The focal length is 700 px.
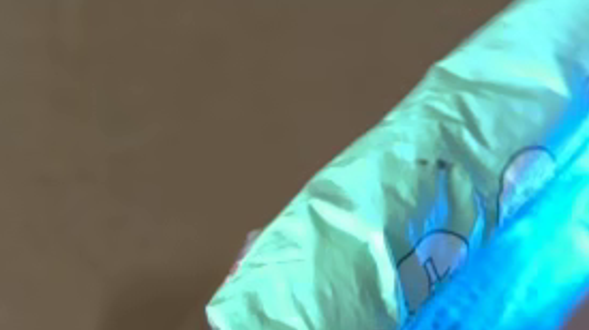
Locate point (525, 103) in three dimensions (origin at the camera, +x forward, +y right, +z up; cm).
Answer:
(9.6, 3.2, 0.9)

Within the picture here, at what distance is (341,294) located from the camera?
8.2 cm

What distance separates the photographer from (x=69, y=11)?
20.2 cm

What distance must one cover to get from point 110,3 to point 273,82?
66 mm

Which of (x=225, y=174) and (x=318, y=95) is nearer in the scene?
(x=318, y=95)

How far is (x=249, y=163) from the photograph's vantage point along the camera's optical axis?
0.299 m

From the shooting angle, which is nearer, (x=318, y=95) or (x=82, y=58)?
(x=82, y=58)

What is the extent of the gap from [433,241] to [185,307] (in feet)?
1.479

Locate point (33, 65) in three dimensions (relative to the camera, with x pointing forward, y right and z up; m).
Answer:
(0.225, -0.085, 0.033)

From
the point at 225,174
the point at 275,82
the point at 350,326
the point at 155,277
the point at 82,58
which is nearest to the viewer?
the point at 350,326

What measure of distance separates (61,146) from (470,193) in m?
0.219

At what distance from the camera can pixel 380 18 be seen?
216 mm

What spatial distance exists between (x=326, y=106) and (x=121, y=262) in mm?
206

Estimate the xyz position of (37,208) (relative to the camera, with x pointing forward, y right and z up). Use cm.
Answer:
(33.3, -12.2, -2.0)

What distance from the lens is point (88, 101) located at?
24.8 centimetres

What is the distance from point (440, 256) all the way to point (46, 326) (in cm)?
52.4

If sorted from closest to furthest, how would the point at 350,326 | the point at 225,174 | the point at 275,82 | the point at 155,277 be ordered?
the point at 350,326, the point at 275,82, the point at 225,174, the point at 155,277

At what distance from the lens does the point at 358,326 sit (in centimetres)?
8.1

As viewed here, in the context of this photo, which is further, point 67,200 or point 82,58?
point 67,200

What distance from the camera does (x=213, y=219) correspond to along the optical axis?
358mm

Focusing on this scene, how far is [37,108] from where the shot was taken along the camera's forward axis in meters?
0.248

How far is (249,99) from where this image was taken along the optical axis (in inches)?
10.00

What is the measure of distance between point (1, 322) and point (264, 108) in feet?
1.226
